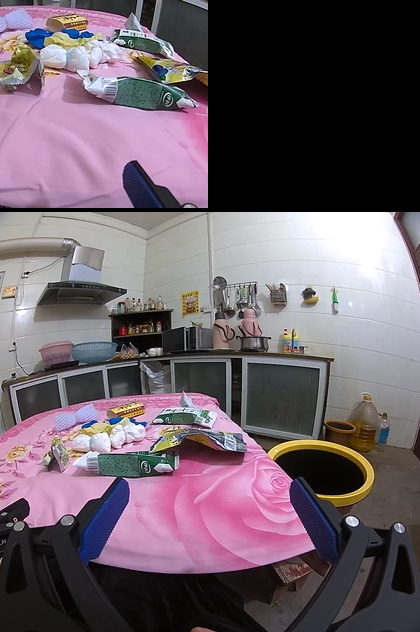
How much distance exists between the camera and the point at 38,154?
0.182 metres

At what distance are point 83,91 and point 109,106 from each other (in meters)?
0.044

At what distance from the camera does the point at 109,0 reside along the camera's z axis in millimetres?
1510

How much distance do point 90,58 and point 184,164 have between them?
0.749 feet

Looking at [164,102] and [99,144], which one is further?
[164,102]

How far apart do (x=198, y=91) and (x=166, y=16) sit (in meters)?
1.169

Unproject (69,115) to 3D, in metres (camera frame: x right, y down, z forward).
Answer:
(-0.038, 0.013, 0.235)

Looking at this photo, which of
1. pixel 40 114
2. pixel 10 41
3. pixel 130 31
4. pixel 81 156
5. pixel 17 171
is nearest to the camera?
pixel 17 171

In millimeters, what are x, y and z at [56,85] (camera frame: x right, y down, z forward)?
(-65, -26, 289)

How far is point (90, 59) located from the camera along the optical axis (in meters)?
0.356

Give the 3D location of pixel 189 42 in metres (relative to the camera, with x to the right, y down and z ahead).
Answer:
(0.606, -0.401, 1.341)

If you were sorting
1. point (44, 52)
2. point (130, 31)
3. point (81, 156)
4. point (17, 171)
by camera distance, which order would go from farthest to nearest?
1. point (130, 31)
2. point (44, 52)
3. point (81, 156)
4. point (17, 171)

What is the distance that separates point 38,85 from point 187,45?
1.329 metres

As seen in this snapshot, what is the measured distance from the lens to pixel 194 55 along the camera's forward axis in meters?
1.362

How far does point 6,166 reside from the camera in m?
0.163

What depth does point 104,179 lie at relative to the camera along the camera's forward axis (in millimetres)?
180

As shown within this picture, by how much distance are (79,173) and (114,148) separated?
0.047 meters

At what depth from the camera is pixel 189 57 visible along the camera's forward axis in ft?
4.554

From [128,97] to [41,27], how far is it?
394mm

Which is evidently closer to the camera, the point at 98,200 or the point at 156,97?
the point at 98,200

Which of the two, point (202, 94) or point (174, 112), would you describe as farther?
point (202, 94)

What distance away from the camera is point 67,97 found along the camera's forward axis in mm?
267

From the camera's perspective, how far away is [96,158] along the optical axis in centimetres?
19.5
